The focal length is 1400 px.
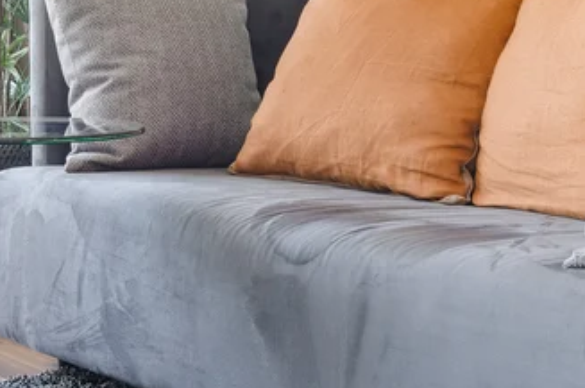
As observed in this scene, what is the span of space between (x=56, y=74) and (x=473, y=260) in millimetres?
1348

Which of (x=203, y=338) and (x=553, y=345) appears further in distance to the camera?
(x=203, y=338)

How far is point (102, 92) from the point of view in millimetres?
2737

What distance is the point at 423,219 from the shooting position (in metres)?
2.14

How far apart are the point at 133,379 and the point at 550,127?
85 cm

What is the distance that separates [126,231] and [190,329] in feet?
0.78

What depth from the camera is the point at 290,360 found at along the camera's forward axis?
209 centimetres

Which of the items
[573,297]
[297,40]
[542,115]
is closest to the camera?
[573,297]

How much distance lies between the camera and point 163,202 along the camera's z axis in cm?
237

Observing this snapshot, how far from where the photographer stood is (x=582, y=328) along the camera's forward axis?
1.63 metres

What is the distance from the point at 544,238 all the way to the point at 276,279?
0.41 m

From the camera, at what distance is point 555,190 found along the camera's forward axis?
2.24m

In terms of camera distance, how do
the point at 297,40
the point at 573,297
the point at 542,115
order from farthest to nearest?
the point at 297,40
the point at 542,115
the point at 573,297

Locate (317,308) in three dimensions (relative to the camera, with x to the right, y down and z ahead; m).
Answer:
(0.04, 0.17, 2.03)

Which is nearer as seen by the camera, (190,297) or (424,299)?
(424,299)

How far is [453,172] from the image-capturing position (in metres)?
2.44

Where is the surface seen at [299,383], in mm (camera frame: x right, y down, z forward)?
(11, 281, 2078)

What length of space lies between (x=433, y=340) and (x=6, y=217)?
120cm

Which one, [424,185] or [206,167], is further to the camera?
[206,167]

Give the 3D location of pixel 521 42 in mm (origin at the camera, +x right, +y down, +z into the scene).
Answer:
(389, -258, 2384)

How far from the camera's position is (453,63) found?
2.50 meters

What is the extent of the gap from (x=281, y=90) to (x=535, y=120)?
60 cm

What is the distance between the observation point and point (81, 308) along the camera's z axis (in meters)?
2.56
